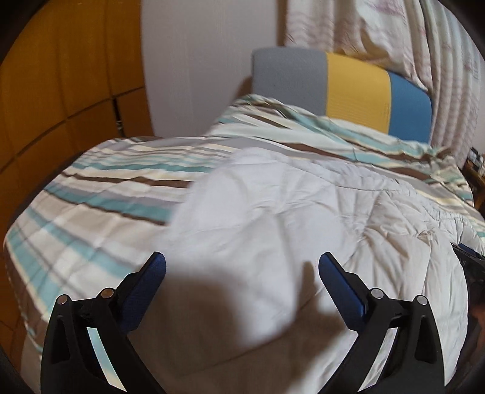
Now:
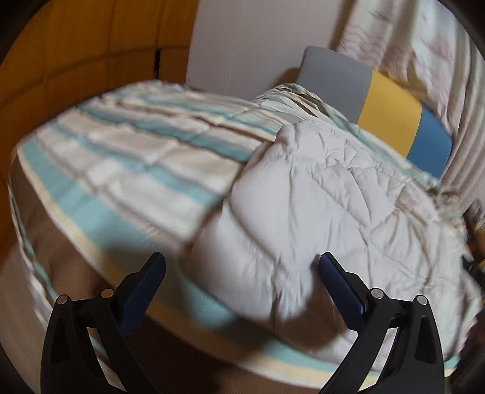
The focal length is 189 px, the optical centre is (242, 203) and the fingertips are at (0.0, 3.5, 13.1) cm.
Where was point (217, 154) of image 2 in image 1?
[152, 223]
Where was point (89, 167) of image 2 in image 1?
[56, 257]
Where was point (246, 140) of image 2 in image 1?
[183, 192]
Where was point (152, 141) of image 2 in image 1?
[100, 217]
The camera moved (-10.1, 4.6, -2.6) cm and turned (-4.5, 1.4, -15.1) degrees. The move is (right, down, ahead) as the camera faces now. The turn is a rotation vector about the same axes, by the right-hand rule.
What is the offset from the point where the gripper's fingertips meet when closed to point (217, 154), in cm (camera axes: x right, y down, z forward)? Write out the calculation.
Same point in image 1: (152, 223)
Lens distortion: too large to triangulate
Depth: about 27.6 cm
Right of the camera: about -3.8 cm
Down from the camera: about -7.4 cm
From the fingertips = (right, down, depth) - fingertips = (-3.8, -7.4, 27.6) - (0.0, 3.5, 13.1) = (-3.8, -10.9, 14.5) cm
Would the fingertips close on that exact spot? no
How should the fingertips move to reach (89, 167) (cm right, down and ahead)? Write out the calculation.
Same point in image 1: (56, 257)
Lens distortion: too large to triangulate
Depth: about 20.9 cm
Right of the camera: about -22.8 cm
Down from the camera: about -5.4 cm
From the fingertips = (right, down, depth) - fingertips = (-22.8, -5.4, 20.9) - (0.0, 3.5, 13.1) = (-22.8, -8.9, 7.8) cm
Would the fingertips close on that exact spot? no
